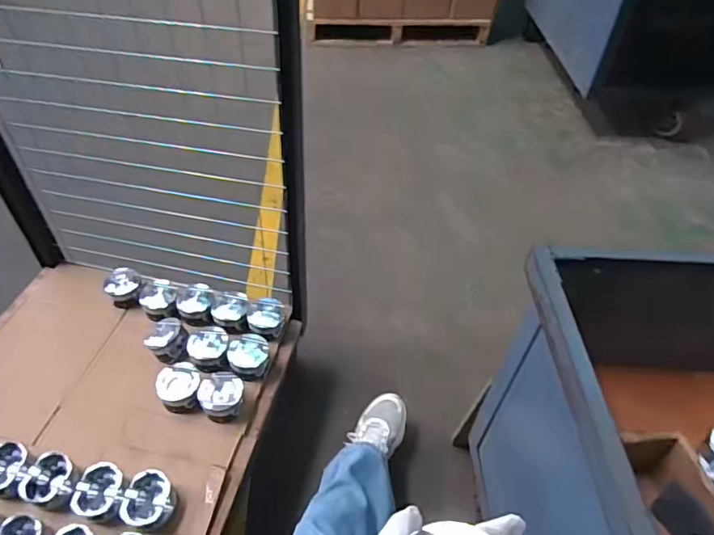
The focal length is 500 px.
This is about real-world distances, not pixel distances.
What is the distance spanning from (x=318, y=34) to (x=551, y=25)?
1.12 meters

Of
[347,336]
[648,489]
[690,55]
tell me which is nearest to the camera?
[648,489]

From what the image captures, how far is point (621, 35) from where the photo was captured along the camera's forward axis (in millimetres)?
1833

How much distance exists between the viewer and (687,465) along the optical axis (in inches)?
24.11

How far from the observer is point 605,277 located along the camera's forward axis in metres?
0.67

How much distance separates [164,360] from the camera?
1.07 meters

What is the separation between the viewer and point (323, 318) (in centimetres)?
141.5

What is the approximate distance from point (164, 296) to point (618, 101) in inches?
71.58

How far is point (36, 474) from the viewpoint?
859 millimetres

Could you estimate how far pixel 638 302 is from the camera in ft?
2.30

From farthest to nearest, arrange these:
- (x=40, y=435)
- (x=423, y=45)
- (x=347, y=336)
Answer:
(x=423, y=45) → (x=347, y=336) → (x=40, y=435)

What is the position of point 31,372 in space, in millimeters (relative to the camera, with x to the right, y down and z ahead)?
(-711, 229, 1059)

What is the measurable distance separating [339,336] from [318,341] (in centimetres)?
6.2

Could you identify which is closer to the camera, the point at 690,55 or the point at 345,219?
the point at 345,219

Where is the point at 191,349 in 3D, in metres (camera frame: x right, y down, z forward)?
(-0.355, 0.176, 1.058)

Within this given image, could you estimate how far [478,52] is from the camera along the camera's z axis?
2.67m

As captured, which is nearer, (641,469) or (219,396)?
(641,469)

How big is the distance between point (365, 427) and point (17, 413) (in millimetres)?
721

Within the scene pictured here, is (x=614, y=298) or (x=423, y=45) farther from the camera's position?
(x=423, y=45)

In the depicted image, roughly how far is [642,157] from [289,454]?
168.3cm

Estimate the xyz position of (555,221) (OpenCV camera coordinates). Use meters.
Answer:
(0.689, -0.162, 1.809)

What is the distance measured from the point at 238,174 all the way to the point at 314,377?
0.58m

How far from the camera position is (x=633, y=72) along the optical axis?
1.92m
